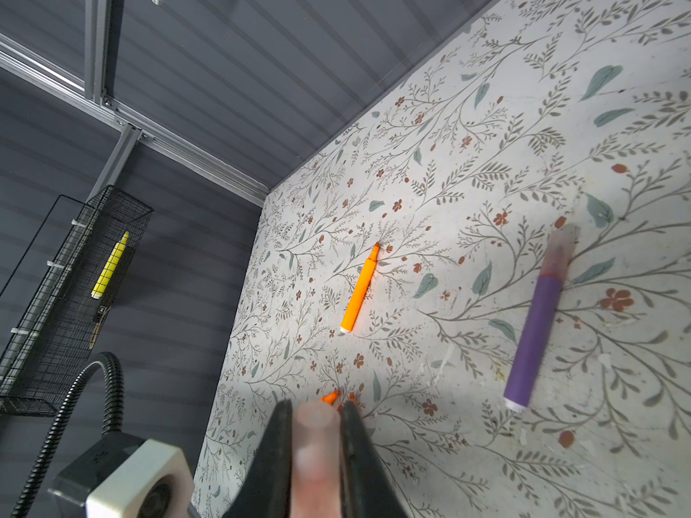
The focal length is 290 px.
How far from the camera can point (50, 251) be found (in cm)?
53.3

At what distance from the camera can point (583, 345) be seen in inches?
8.70

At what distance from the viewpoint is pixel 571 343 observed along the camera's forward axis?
0.226 metres

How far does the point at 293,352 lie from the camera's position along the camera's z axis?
1.565 feet

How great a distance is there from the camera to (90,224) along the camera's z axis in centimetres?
57.2

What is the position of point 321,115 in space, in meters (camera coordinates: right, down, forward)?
(-0.056, -0.300, 0.641)

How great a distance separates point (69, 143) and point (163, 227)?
9.98 inches

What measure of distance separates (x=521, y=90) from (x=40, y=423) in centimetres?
88.7

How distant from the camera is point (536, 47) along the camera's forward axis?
330mm

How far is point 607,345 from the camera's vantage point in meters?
0.212

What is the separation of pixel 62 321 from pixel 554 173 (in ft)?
2.645

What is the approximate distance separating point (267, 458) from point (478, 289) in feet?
0.866

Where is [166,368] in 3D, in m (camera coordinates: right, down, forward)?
(-0.416, 0.239, 0.640)

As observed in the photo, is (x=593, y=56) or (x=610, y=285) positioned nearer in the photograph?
(x=610, y=285)

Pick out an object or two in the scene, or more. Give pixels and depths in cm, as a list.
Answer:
- purple pen [535,323]: 23.4 cm

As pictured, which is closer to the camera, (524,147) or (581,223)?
(581,223)

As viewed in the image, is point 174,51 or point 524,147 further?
point 174,51

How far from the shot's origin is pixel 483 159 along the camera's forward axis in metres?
0.332
